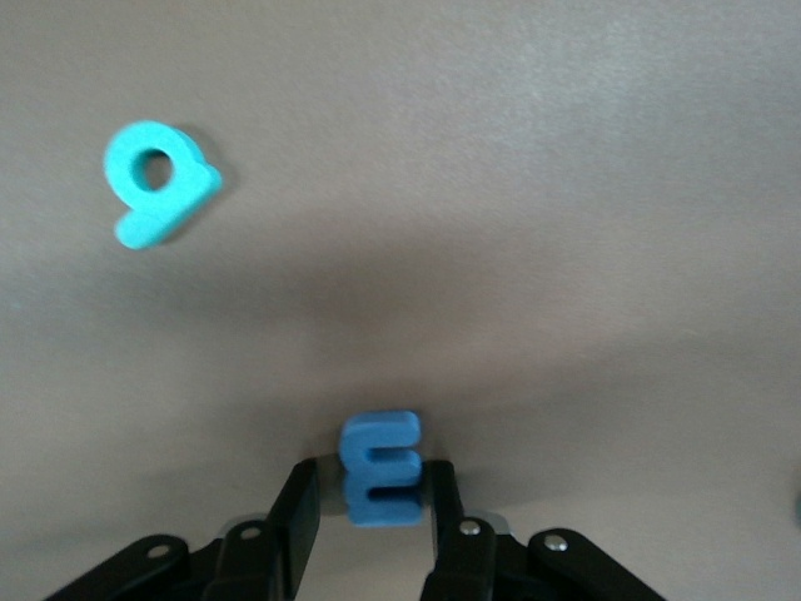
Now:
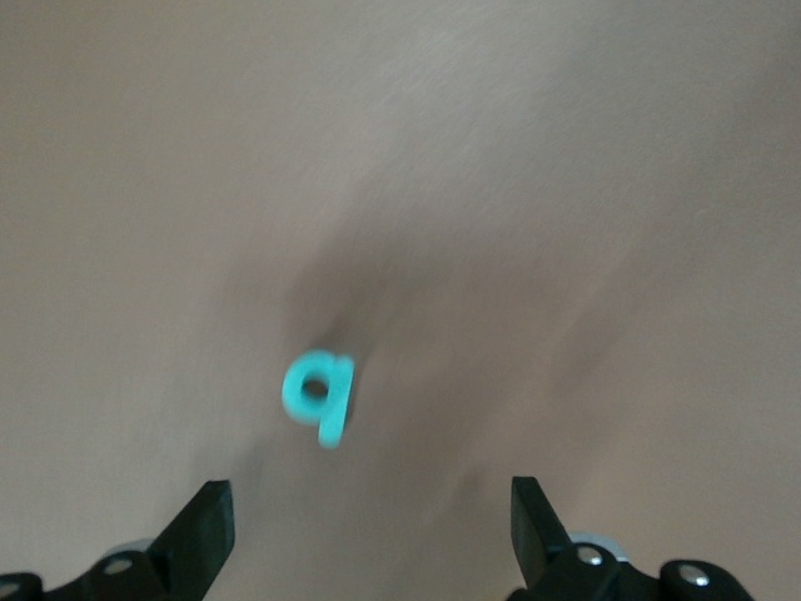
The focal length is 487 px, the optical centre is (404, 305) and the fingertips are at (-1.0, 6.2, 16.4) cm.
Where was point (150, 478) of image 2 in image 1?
out of view
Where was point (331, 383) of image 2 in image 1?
[174, 179]
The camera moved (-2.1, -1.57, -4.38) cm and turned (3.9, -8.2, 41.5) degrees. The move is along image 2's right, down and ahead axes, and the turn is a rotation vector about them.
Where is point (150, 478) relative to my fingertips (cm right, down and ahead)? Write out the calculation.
Same point in image 1: out of view, so can't triangulate
Estimated depth ≈ 19.0 cm
Right of the camera = (x − centre x) × depth / focal length = (150 − 404) × 19.0 / 487 = -9.9 cm
Down from the camera = (y − centre y) × depth / focal length = (478 − 305) × 19.0 / 487 = 6.7 cm
Offset = (right, down, depth) − fingertips = (-9.9, 6.7, 19.0) − (-1.0, 6.2, 16.4) = (-8.9, 0.5, 2.6) cm
Is that point where the fingertips would close? no
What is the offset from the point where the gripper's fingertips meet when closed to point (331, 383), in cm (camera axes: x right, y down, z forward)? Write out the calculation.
Same point in image 1: (174, 179)
Lens distortion: small
Corrected for the turn = (174, 179) rotated by (-3.9, 8.2, -41.5) degrees = (237, 366)
Parallax in x = 237 − 331 = -94 px
Pixels from centre = 237 − 404 = -167 px
Depth = (focal length × move right − pixels from centre × move ahead) / parallax = (487 × (-2.1) − (-167) × (-4.38)) / (-94) = (-1022.7 − 731.46) / (-94) = -1754.16 / (-94) = 18.7 cm
Right of the camera = (x − centre x) × depth / focal length = (331 − 404) × 18.7 / 487 = -2.8 cm
Down from the camera = (y − centre y) × depth / focal length = (383 − 305) × 18.7 / 487 = 3.0 cm
Offset = (right, down, depth) − fingertips = (-2.8, 3.0, 18.7) − (-1.0, 6.2, 16.4) = (-1.8, -3.2, 2.3) cm
Is that point where the fingertips would close? no
